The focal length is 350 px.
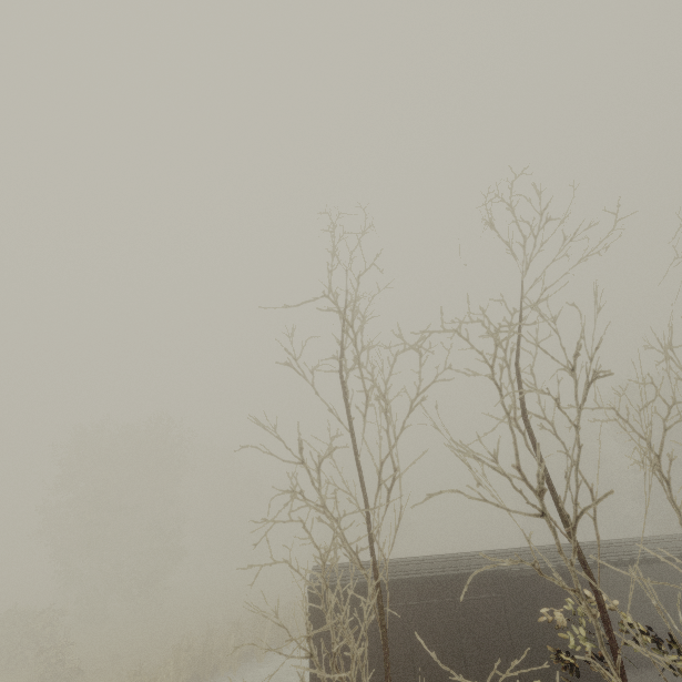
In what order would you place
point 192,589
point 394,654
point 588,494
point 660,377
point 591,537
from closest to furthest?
point 394,654, point 660,377, point 192,589, point 588,494, point 591,537

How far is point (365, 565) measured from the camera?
1112cm

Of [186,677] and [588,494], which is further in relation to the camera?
[588,494]

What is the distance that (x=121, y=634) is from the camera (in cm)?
2580

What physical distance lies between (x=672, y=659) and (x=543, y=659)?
24.1ft

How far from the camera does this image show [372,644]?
9.30m

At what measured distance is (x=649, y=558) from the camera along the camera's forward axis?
10.0 metres

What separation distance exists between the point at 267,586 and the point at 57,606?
2246cm

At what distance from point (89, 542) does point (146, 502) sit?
9.54 m

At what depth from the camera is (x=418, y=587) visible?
985 cm

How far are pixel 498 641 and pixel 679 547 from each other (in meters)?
6.42

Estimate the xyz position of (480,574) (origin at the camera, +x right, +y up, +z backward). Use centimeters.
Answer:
(391, -658, -994)

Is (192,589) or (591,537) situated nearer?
(192,589)

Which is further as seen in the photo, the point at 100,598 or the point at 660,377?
the point at 660,377

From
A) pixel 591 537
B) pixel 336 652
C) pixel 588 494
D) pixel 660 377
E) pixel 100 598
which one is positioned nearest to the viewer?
pixel 336 652

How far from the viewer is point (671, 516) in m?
33.5

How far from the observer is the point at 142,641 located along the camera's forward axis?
2436 cm
